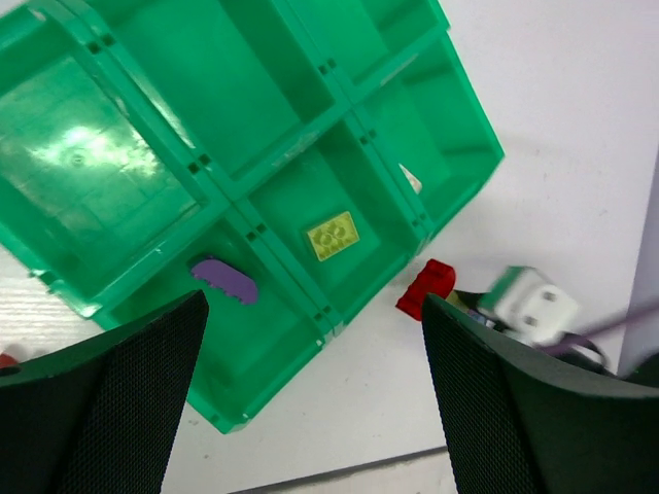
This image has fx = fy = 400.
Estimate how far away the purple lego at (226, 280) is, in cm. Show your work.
Actual span ≈ 6.0 cm
Edge pixels: (197, 263), (257, 298)
Span in pixels = √((257 − 197)² + (298 − 263)²) = 69 px
Depth = focal length × actual span / span in pixels = 400 × 6.0 / 69 = 34.8 cm
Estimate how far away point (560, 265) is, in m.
0.585
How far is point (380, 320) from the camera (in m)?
0.459
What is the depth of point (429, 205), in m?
0.445
